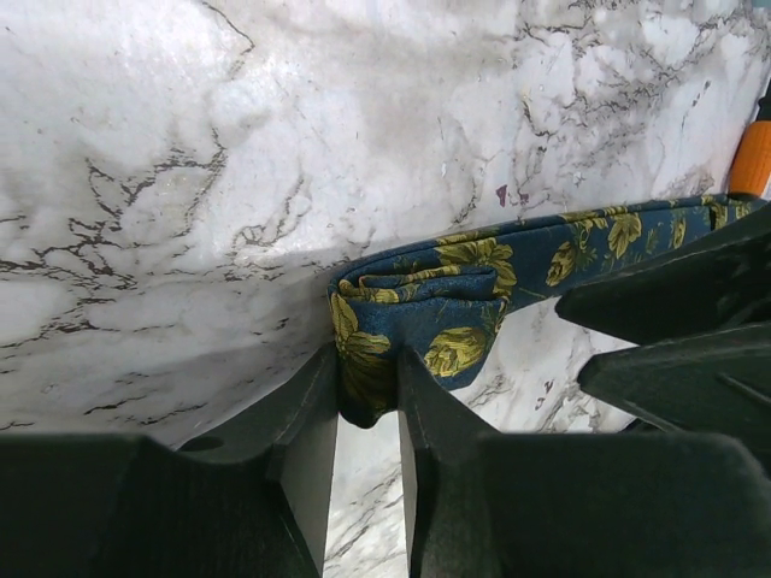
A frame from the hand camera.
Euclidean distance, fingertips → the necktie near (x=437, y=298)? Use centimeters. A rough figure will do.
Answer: 3 centimeters
